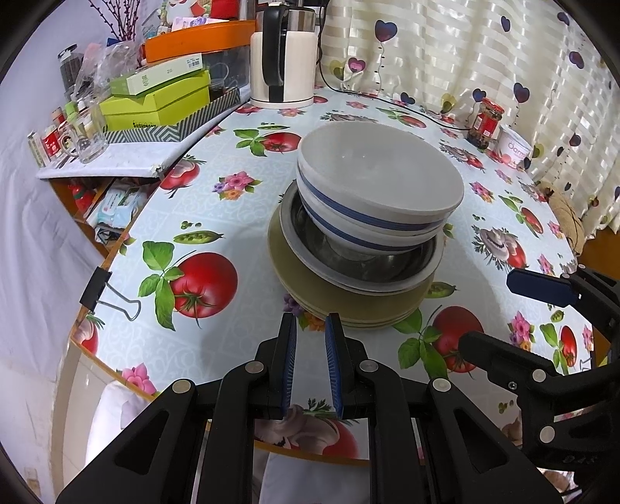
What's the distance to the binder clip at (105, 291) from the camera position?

The camera is 18.2 cm from the binder clip at (105, 291).

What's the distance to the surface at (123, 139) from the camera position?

The camera is 35.0 cm from the surface at (123, 139).

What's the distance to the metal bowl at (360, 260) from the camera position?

The camera is 16.1 cm from the metal bowl at (360, 260).

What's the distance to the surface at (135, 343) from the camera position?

The camera is 16.0 cm from the surface at (135, 343).

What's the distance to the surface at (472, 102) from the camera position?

The camera is 43.3 cm from the surface at (472, 102).

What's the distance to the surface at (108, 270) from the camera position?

The camera is 19.7 cm from the surface at (108, 270).

